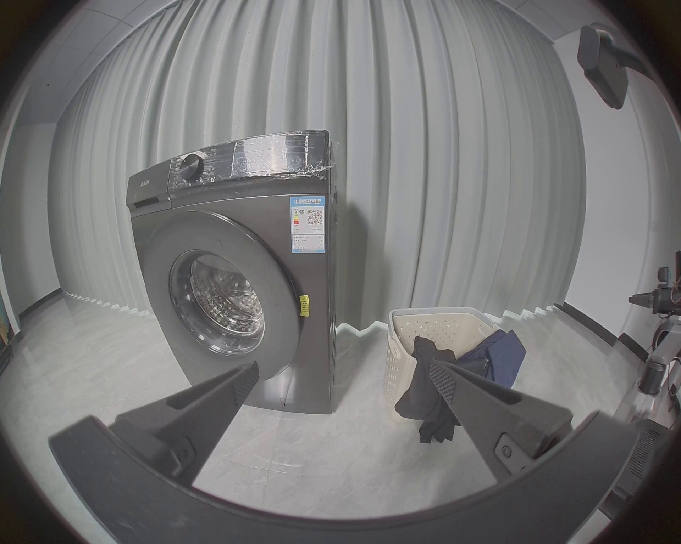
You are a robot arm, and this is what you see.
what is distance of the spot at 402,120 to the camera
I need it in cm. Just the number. 72.1
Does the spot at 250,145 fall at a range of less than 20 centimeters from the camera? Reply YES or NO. NO.
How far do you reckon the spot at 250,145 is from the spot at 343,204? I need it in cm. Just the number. 61.4
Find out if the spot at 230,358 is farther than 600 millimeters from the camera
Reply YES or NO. NO.
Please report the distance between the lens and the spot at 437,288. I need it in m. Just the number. 0.952
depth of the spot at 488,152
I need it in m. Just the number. 0.764
